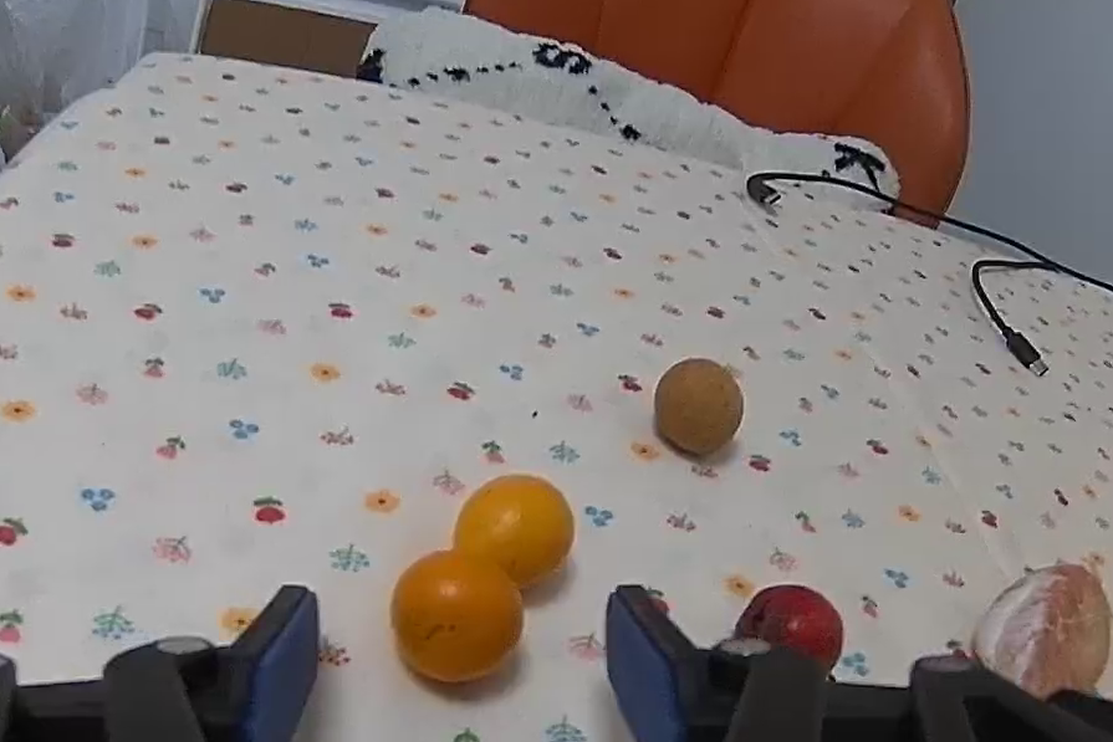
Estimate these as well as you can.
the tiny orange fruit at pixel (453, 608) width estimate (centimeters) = 2.5
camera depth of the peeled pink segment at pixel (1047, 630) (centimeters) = 19.8
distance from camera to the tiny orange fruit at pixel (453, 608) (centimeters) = 16.5
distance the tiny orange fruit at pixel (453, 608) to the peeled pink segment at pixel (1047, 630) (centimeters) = 15.6
